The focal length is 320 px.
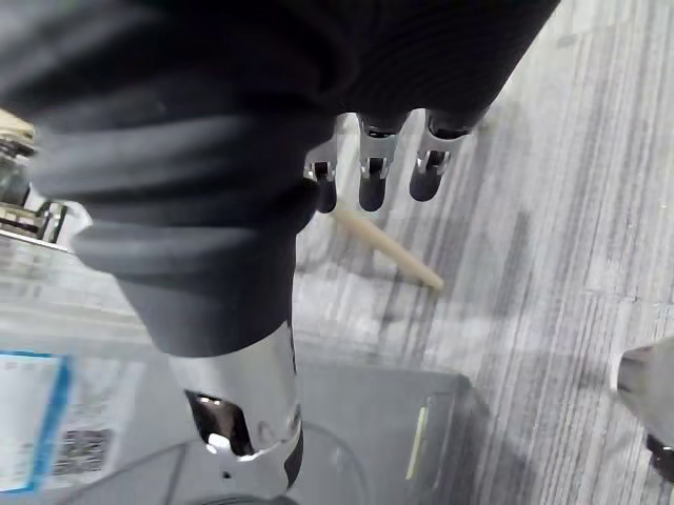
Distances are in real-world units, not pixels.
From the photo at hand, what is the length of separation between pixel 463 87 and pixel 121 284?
0.087 m

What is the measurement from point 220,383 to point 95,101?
0.056 m

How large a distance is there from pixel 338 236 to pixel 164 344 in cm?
74.2

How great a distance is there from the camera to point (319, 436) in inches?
10.54

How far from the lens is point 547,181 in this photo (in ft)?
1.772

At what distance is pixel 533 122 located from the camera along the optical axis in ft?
1.905

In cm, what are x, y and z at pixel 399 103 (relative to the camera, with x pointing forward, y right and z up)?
(8.0, 1.8, 4.0)

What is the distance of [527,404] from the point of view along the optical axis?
0.477 meters

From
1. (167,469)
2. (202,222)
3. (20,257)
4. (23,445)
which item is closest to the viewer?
(202,222)

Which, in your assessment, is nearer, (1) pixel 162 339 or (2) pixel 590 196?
(1) pixel 162 339

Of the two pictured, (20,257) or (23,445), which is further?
(20,257)

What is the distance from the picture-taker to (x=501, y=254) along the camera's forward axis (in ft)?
1.818

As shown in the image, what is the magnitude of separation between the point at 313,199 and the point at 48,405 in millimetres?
148

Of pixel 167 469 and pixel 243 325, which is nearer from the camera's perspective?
pixel 243 325

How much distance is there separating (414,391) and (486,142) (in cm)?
50.1

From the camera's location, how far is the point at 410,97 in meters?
0.078

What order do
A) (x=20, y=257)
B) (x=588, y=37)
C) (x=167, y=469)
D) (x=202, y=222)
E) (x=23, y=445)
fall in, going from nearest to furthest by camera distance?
(x=202, y=222) < (x=23, y=445) < (x=167, y=469) < (x=20, y=257) < (x=588, y=37)

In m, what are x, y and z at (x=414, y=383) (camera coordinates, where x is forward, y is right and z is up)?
(0.391, 0.104, -0.144)

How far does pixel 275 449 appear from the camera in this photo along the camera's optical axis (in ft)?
0.295

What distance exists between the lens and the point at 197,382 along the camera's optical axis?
0.071m

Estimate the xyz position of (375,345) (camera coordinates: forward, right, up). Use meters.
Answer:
(0.640, 0.093, -0.160)

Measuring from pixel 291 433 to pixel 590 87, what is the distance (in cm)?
72.2

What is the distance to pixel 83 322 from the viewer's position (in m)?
0.229
